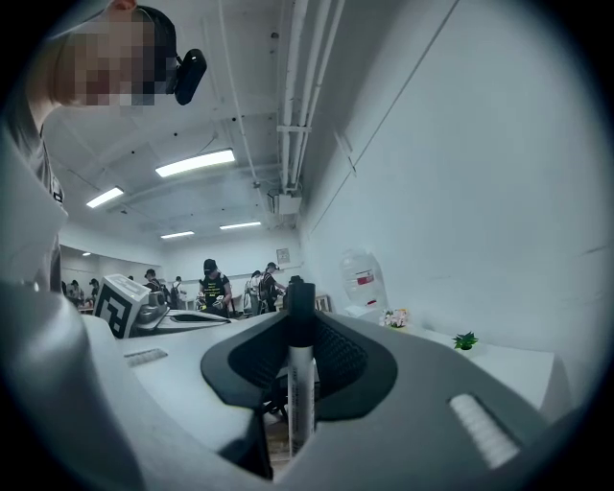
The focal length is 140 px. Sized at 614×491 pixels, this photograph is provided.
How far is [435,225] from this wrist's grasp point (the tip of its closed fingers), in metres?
0.871

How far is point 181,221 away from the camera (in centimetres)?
373.0

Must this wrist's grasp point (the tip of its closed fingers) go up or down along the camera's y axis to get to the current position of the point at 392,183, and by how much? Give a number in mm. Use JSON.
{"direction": "up", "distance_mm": 456}

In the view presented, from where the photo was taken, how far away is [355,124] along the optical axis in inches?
42.80

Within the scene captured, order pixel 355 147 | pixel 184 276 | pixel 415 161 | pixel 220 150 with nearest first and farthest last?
pixel 415 161
pixel 355 147
pixel 220 150
pixel 184 276

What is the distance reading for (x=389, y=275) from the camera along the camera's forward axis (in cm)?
103.3

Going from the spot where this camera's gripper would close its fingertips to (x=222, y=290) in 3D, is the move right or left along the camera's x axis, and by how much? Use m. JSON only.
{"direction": "left", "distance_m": 1.198}

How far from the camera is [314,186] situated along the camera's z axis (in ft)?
8.671

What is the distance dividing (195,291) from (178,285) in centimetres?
65.2

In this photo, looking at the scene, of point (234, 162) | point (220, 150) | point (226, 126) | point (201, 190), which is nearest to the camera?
point (220, 150)

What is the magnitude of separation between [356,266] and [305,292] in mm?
1165

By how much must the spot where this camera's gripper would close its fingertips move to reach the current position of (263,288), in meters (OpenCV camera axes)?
(-0.823, 0.826, 2.554)

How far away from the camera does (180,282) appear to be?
3.986 metres

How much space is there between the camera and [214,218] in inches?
159.05

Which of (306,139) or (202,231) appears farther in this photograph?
(202,231)

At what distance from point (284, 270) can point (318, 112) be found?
439.2cm

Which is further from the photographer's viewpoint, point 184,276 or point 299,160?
point 184,276

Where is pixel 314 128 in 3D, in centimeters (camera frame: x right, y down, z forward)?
(12.9, -193.2, 207.6)

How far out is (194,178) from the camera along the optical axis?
7.911 ft

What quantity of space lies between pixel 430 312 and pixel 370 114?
146.3cm

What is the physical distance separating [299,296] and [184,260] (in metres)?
5.920

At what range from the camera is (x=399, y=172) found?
2.580ft

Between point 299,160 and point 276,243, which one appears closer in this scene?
point 299,160

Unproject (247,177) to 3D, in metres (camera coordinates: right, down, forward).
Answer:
(-1.280, -1.416, 2.903)

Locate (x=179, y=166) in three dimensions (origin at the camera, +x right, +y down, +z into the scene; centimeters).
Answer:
(-165.9, -99.9, 141.2)

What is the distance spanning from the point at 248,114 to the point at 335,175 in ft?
5.118

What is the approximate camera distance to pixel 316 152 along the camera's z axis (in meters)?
2.195
